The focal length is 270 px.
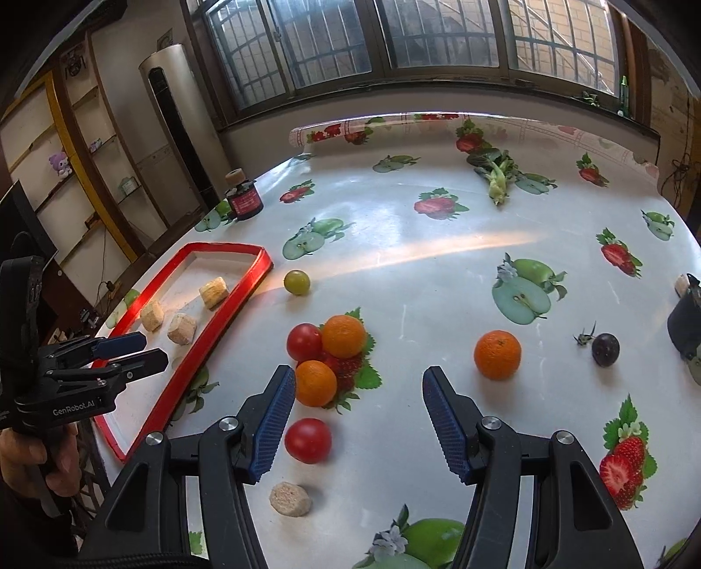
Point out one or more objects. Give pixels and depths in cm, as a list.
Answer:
- glossy fruit-print plastic cloth (438, 272): 26.2 cm

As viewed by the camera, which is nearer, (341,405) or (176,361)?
(341,405)

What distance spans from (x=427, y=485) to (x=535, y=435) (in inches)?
3.29

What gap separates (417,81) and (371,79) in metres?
0.312

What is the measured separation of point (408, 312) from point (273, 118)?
1.797 m

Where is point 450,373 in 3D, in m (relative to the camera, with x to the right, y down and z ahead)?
(0.070, 0.055, 0.192)

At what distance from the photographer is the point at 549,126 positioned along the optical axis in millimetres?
343

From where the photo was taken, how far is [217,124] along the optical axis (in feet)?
5.150

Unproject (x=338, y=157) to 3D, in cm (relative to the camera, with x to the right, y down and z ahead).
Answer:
(-4.5, -33.5, 56.4)

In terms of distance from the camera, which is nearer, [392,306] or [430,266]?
[392,306]

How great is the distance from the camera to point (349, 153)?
564 mm

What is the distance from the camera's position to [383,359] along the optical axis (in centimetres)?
21.3

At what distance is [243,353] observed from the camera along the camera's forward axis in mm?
247

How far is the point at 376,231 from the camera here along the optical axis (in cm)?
32.9

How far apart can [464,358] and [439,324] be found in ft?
0.128

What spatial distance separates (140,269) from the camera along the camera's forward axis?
1.459 metres

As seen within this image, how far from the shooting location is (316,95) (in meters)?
1.219
